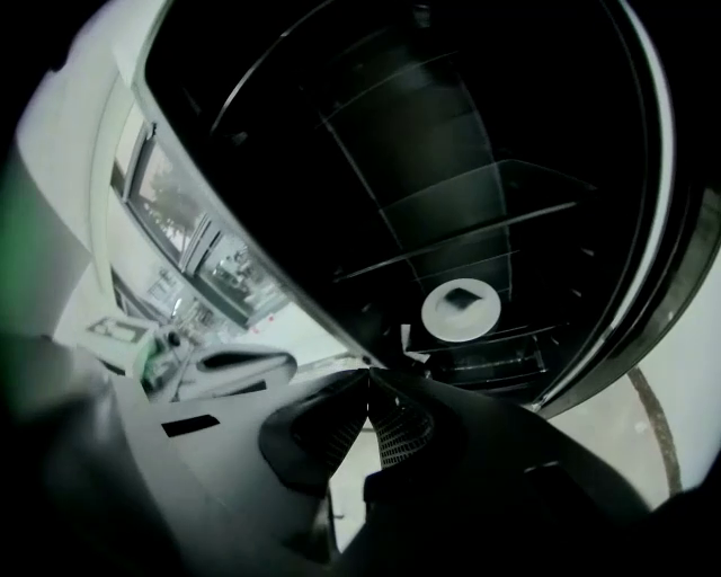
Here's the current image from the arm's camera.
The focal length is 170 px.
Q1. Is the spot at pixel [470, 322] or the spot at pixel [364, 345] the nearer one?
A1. the spot at pixel [364, 345]

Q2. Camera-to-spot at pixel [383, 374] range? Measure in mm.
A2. It's roughly 97 mm from the lens.

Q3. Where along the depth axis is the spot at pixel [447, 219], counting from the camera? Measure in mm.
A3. That's 351 mm.

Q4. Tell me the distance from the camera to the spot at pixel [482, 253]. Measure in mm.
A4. Roughly 379 mm.

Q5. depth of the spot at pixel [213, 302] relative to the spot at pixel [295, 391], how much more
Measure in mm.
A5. Around 932 mm, I think.

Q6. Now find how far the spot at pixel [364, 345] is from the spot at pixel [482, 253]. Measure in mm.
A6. Roughly 367 mm.

